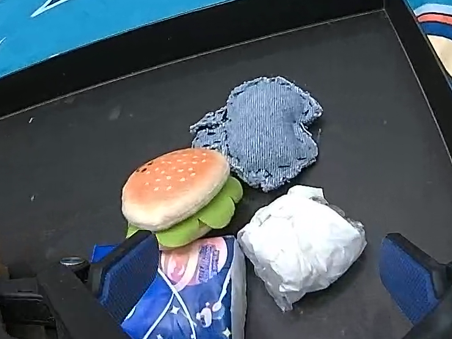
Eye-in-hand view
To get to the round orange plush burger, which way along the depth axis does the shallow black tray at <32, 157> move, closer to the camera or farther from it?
closer
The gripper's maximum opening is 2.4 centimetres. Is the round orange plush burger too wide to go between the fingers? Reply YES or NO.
YES
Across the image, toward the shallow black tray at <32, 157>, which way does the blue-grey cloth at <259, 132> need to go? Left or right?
left
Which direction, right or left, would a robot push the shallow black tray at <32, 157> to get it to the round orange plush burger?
right
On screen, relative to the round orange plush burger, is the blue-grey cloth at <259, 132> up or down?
up
